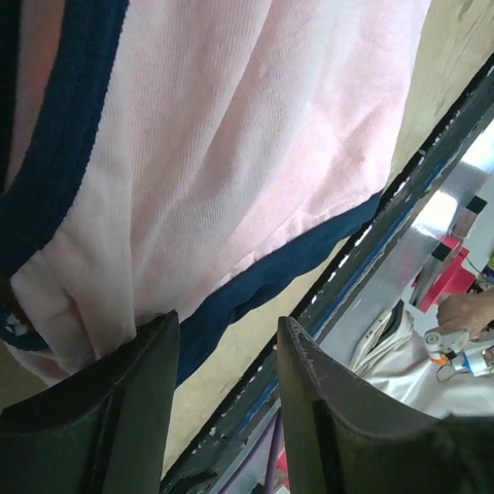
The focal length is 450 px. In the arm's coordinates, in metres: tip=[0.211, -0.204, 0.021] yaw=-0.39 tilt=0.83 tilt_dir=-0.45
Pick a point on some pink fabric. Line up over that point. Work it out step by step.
Pink fabric: pixel (259, 84)
Spot straight below the gripper: (206, 305)
Gap right in the image ≈ 0.023 m
Gap up in the image ≈ 0.073 m
Image right, in the arm's axes = (cos(yaw), sin(yaw)) = (cos(-0.39), sin(-0.39)) = (0.925, -0.380)
Image up, in the arm's axes = (-sin(yaw), cos(yaw)) = (0.380, 0.925)
Move = gap right * image right + gap up * image up = 0.023 * (0.925, -0.380) + 0.073 * (0.380, 0.925) = (0.049, 0.059) m
New position = tip + move = (0.211, -0.204) + (0.049, 0.059) = (0.260, -0.145) m
Length of the move = sqrt(0.049^2 + 0.059^2) = 0.077 m
Lined up to begin with (within 0.02 m)? 0.077 >= 0.02, so no
